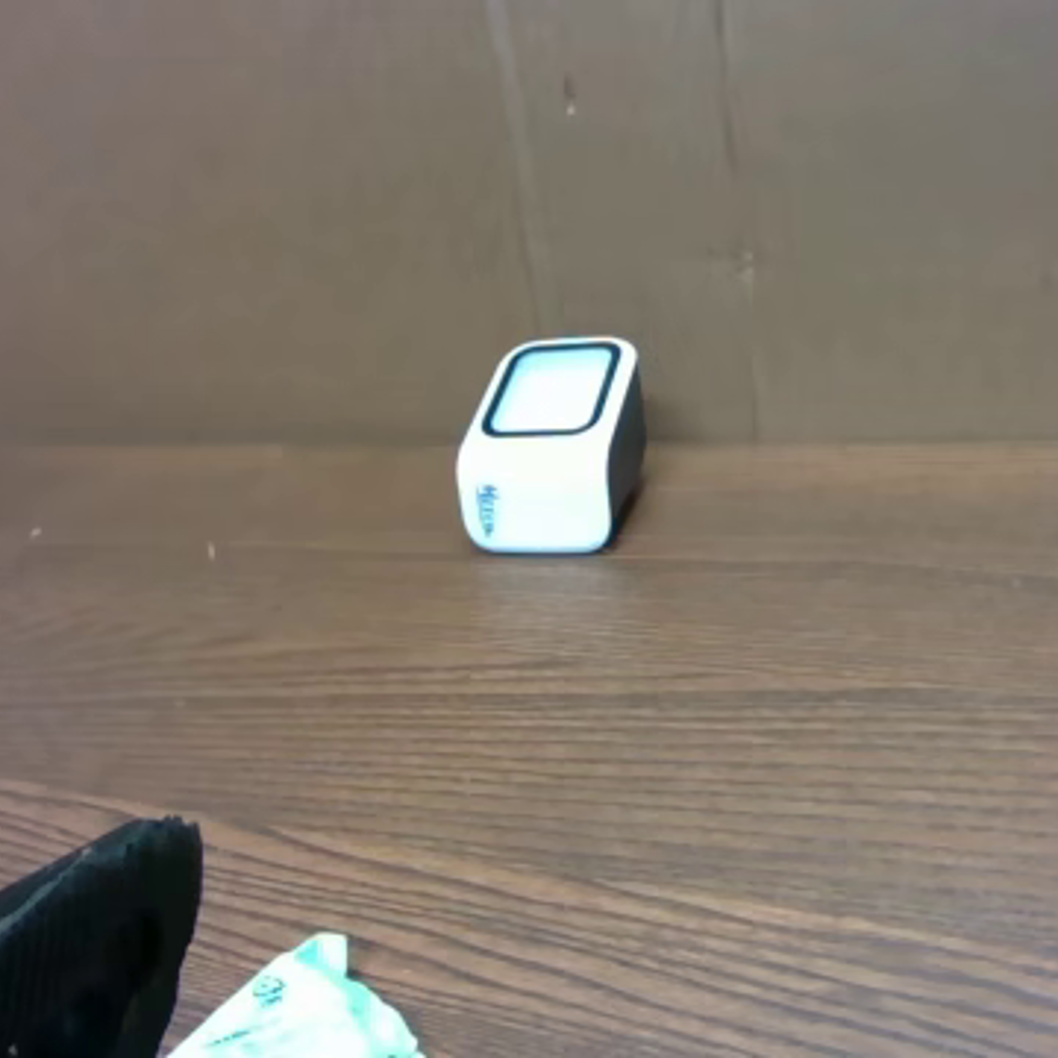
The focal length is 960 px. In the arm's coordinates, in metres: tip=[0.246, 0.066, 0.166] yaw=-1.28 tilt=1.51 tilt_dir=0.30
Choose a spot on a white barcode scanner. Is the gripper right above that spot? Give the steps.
White barcode scanner: at (551, 456)
Going straight down, the gripper lands: below the image
Gap right in the image ≈ -0.074 m
Gap up in the image ≈ 0.407 m
Image right, in the arm's axes = (cos(yaw), sin(yaw)) = (cos(-1.28), sin(-1.28)) = (0.287, -0.958)
Image up, in the arm's axes = (-sin(yaw), cos(yaw)) = (0.958, 0.287)
Move = gap right × image right + gap up × image up = -0.074 × (0.287, -0.958) + 0.407 × (0.958, 0.287) = (0.369, 0.188) m
New position = tip + move = (0.246, 0.066) + (0.369, 0.188) = (0.615, 0.254) m
Distance to move = √(0.369² + 0.188²) = 0.414 m
Lined up (within 0.02 m)? 0.414 ≥ 0.02, so no
